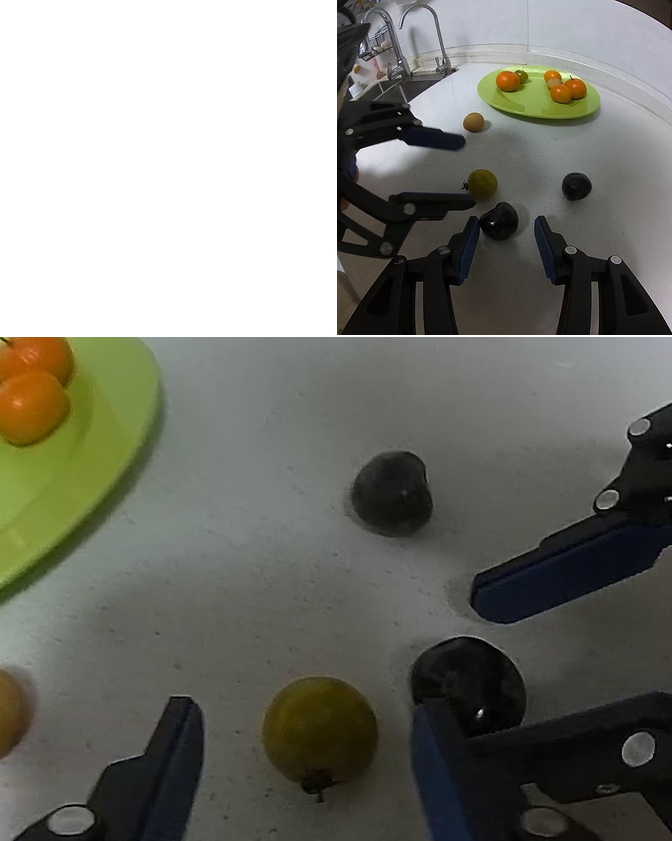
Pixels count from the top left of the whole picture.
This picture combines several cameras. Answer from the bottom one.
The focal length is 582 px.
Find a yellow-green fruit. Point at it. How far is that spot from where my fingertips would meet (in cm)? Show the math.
Where the fingertips would meet: pixel (305, 716), depth: about 13.1 cm
Yellow-green fruit: pixel (319, 729), depth: about 13.0 cm
Ahead = object depth - fingertip depth = 13.0 - 13.1 = -0.1 cm
Right of the fingertips: about 0.3 cm
Down from the fingertips: about 0.3 cm
Straight-line distance = sqrt(ahead^2 + right^2 + down^2) = sqrt((-0.1)^2 + 0.3^2 + 0.3^2) = 0.4 cm
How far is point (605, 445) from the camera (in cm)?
22.5
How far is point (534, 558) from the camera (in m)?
0.143
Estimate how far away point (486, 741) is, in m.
0.119
